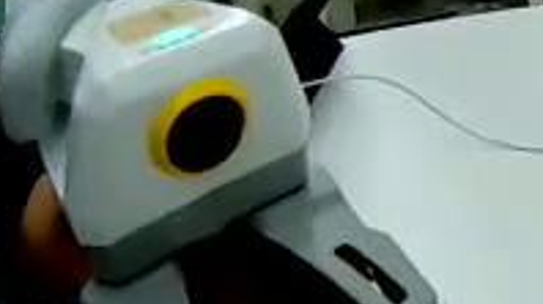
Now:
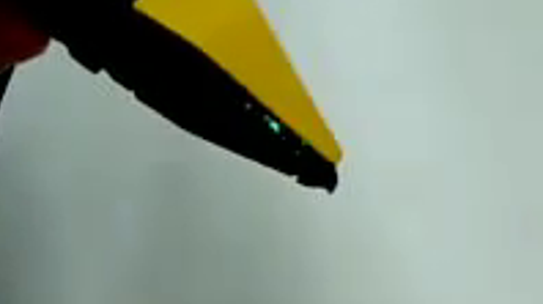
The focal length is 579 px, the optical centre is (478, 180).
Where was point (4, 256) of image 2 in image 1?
out of view
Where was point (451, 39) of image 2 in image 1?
[528, 272]
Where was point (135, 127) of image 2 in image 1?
out of view
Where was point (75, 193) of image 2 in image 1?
out of view
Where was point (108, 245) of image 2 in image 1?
out of view
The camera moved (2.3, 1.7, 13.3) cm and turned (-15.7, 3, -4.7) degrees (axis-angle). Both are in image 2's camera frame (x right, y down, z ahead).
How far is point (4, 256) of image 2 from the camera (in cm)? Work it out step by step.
Match in image 1: out of view, so can't triangulate
Depth by eye ≈ 15.1 cm
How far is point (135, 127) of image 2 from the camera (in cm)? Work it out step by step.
Match in image 1: out of view, so can't triangulate
Depth by eye ≈ 19.2 cm
